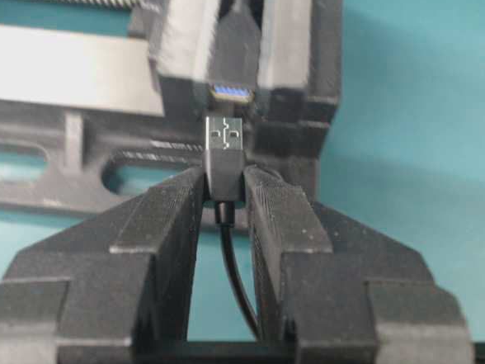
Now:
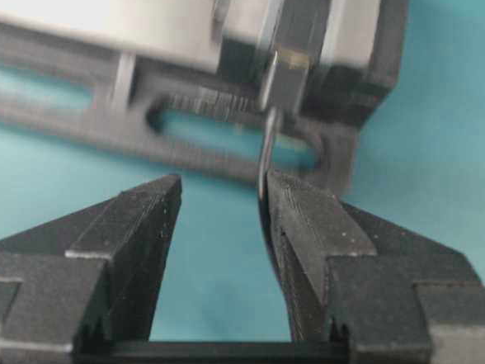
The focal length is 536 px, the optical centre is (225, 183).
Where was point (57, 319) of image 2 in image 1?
on the gripper
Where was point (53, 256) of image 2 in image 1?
on the gripper
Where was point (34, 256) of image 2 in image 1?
on the gripper
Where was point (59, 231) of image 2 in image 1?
on the gripper
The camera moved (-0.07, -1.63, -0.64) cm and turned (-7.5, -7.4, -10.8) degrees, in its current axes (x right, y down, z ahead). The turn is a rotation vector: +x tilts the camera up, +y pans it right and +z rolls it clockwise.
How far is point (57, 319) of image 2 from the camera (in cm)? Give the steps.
Same point in image 1: it moves with the camera, so can't triangulate
Estimated depth ≈ 7.1 cm
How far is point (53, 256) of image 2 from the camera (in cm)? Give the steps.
Same point in image 1: it moves with the camera, so can't triangulate
Estimated depth ≈ 8.5 cm
